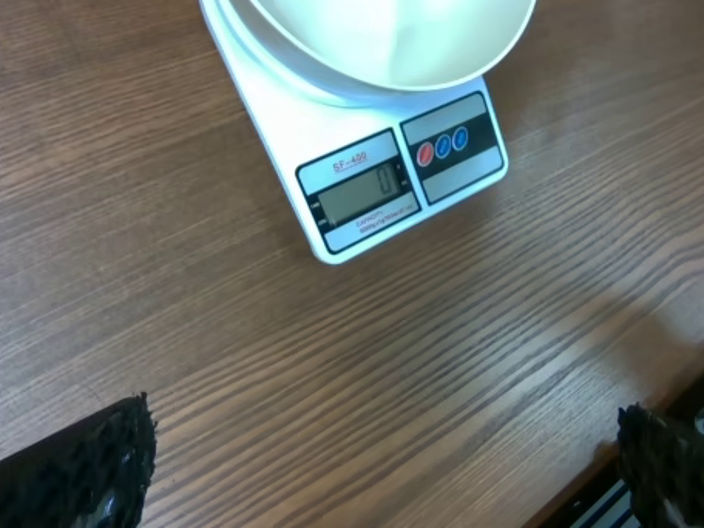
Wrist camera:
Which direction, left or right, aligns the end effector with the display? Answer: Left.
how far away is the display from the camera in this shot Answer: 30.2 centimetres.
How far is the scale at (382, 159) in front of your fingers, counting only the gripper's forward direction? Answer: 22.6 centimetres.
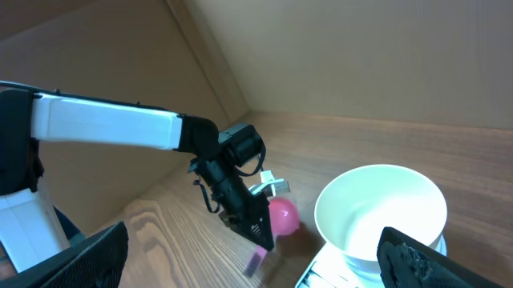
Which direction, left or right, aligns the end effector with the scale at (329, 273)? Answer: Right.
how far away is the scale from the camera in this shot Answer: 39.4 centimetres.
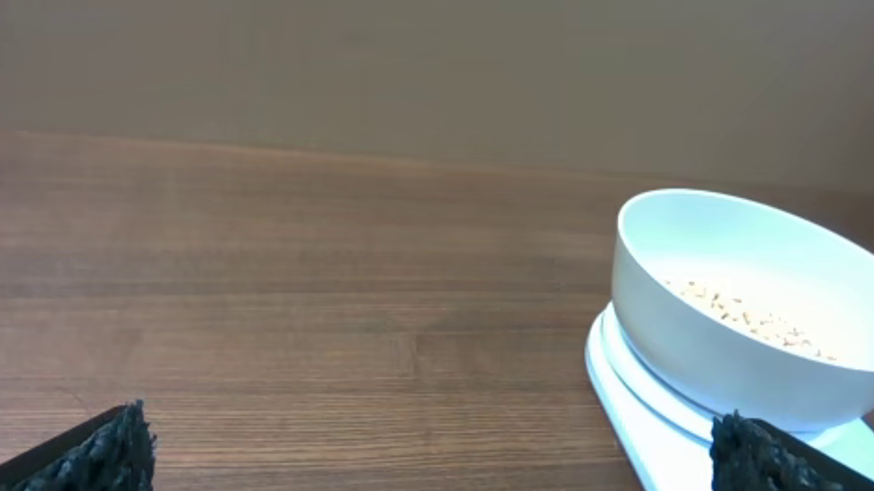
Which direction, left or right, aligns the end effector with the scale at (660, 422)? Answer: Right.
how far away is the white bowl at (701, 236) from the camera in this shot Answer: 40.1 centimetres.
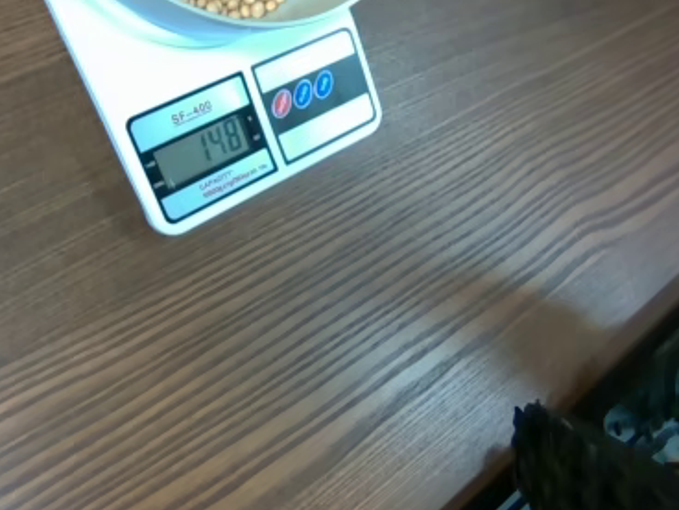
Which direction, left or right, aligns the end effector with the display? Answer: Left.
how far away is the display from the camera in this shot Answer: 30.2 centimetres.
